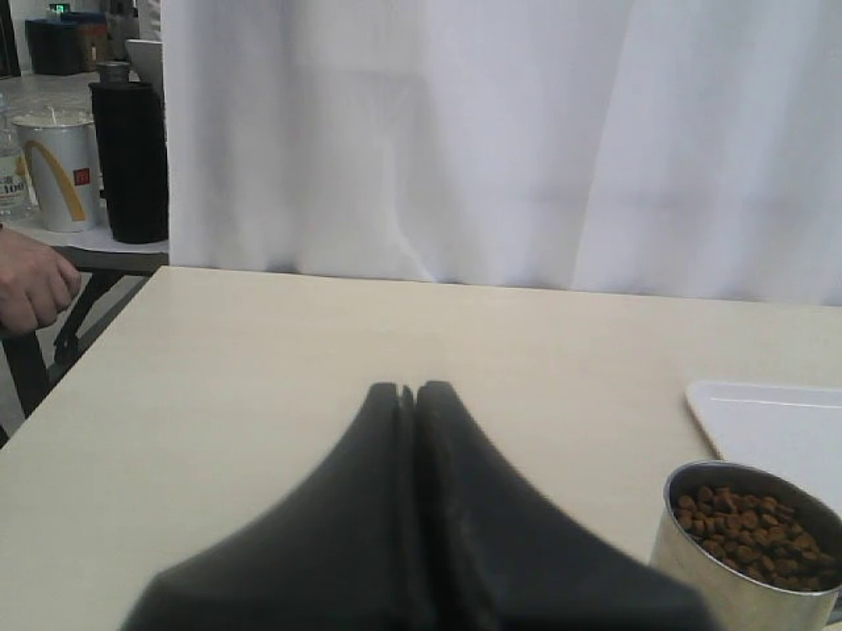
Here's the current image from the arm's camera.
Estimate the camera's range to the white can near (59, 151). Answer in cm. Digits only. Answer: 82.4
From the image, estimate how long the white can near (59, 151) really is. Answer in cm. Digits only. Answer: 15.4
